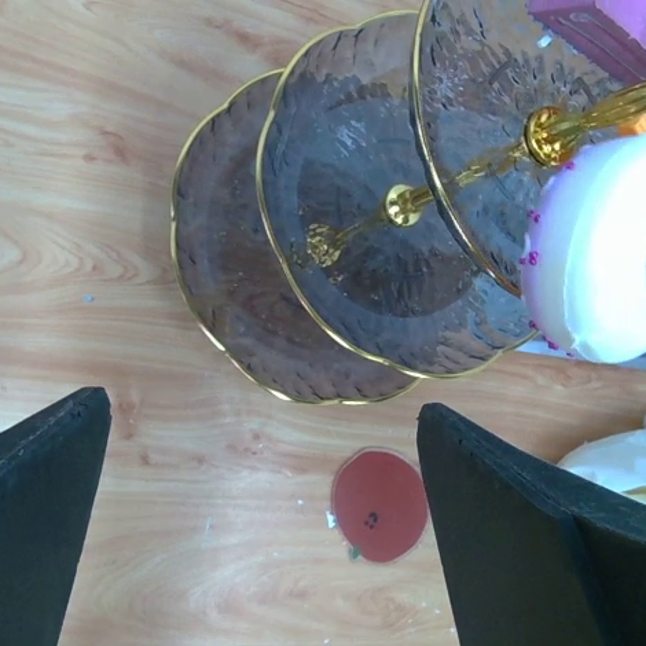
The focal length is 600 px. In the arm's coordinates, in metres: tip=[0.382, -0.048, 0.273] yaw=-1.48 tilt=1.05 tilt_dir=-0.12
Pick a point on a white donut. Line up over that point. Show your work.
White donut: pixel (632, 179)
Spot straight below the gripper: (132, 414)
Offset right in the image ≈ 0.095 m
Offset up in the image ≈ 0.065 m
Image right, in the arm's axes = (cos(yaw), sin(yaw)) = (cos(-1.48), sin(-1.48)) = (0.091, -0.996)
Image up, in the arm's axes = (-sin(yaw), cos(yaw)) = (0.996, 0.091)
Move = offset right * image right + offset up * image up = 0.095 * (0.091, -0.996) + 0.065 * (0.996, 0.091) = (0.073, -0.089) m
New position = tip + move = (0.382, -0.048) + (0.073, -0.089) = (0.455, -0.137) m
Distance to move = sqrt(0.073^2 + (-0.089)^2) = 0.115 m
Lined up before the move (within 0.02 m)? 0.115 >= 0.02, so no
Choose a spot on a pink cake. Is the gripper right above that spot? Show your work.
Pink cake: pixel (624, 33)
Spot straight below the gripper: (132, 414)
Offset right in the image ≈ 0.130 m
Offset up in the image ≈ 0.133 m
Image right, in the arm's axes = (cos(yaw), sin(yaw)) = (cos(-1.48), sin(-1.48)) = (0.091, -0.996)
Image up, in the arm's axes = (-sin(yaw), cos(yaw)) = (0.996, 0.091)
Move = offset right * image right + offset up * image up = 0.130 * (0.091, -0.996) + 0.133 * (0.996, 0.091) = (0.144, -0.117) m
New position = tip + move = (0.382, -0.048) + (0.144, -0.117) = (0.526, -0.165) m
Distance to move = sqrt(0.144^2 + (-0.117)^2) = 0.186 m
Lined up (within 0.02 m)? 0.186 >= 0.02, so no
